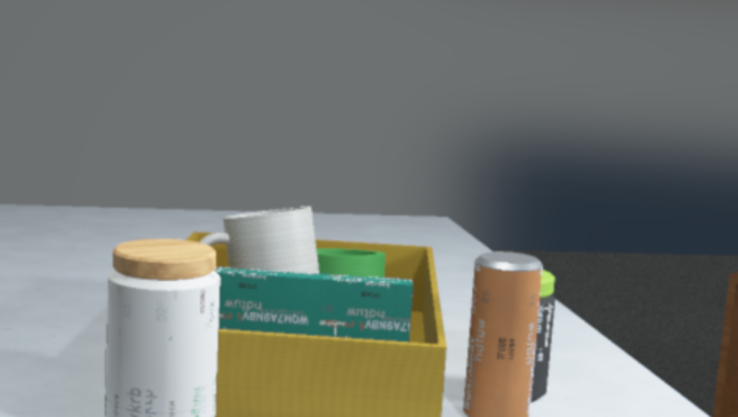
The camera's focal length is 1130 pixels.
[request] Tell which is farther away: the jar seen at [161, 352] or the can seen at [502, 339].
[reply] The can.
[request] From where this photo was taken, how far away is pixel [149, 319]?
[reply] 76 cm.
[request] Verify: pixel [102, 331] has smaller depth from the camera than pixel [168, 270].
[reply] No.
[request] Which one's further back, pixel [139, 350] or pixel [160, 231]?
[reply] Pixel [160, 231].
[request] Let me know the depth of pixel [221, 295].
[reply] 92 cm.
